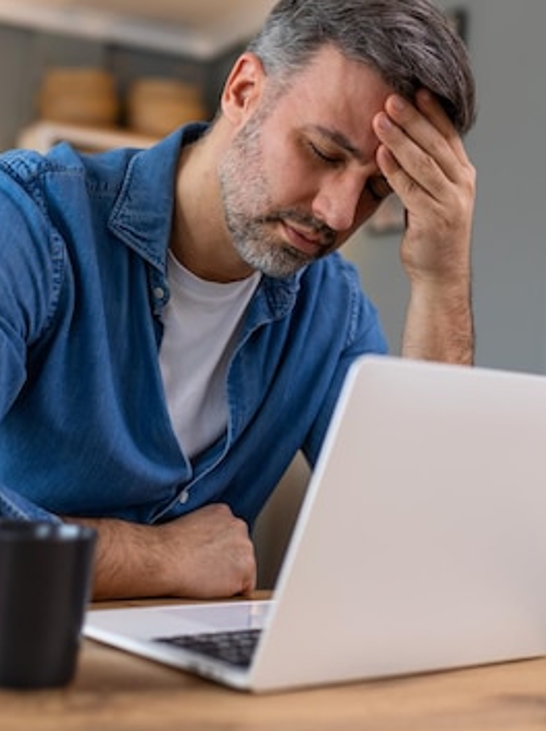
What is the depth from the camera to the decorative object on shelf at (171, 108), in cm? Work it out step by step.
Edges: (126, 107), (205, 107)
Physical size parallel to the image plane ≈ 36.2 cm
Size in the image = 205 − 126 = 79 px
Focal length ≈ 1200 px
Distance from the camera = focal length × physical size / size in the image = 1200 × 36.2 / 79 = 549.9 cm
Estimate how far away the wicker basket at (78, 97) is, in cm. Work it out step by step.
Edges: (38, 98), (118, 98)
Physical size parallel to the image plane ≈ 36.2 cm
Size in the image = 118 − 38 = 80 px
Distance from the camera = focal length × physical size / size in the image = 1200 × 36.2 / 80 = 543.0 cm
